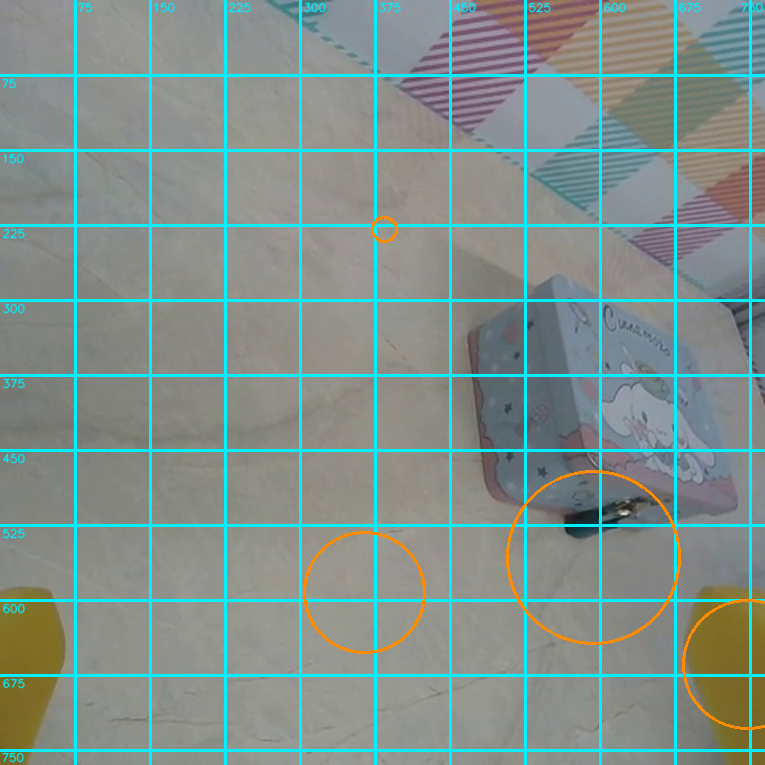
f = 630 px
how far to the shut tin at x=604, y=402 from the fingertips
Approximately 30.3 cm.
